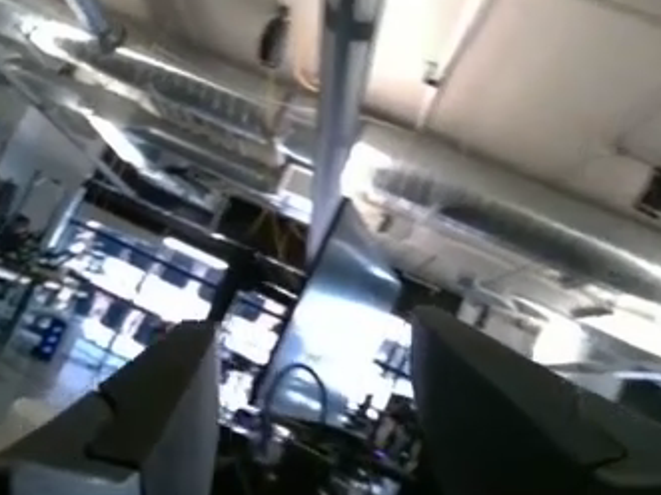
Estimate how far the surface at x=528, y=20 lies from the surface at x=592, y=306 in the physical scene. (in m) A rough figure will do. -> 2.7
Is the surface at x=592, y=306 more distant from the camera than 6 meters? Write 1 for yes and 0 for no. -> 0
Quick one: the surface at x=206, y=478 or the surface at x=528, y=20, which is farther out from the camera? -> surface at x=528, y=20
Say the depth of the surface at x=232, y=134. (in m) A rough figure will do. -> 4.4
Which of these two is further from the camera: the surface at x=506, y=314, the surface at x=48, y=444? -> surface at x=506, y=314
Not the pixel distance, the real one: how far is the surface at x=232, y=134 from the surface at x=206, y=478? (in m) A rough figure will do. -> 4.4
need distance the surface at x=506, y=314 to the surface at x=194, y=424
(in m) A rough figure will do. -> 5.1
In this image, is the surface at x=194, y=424 over 0.04 meters away from the camera? Write 1 for yes and 0 for no. -> 1
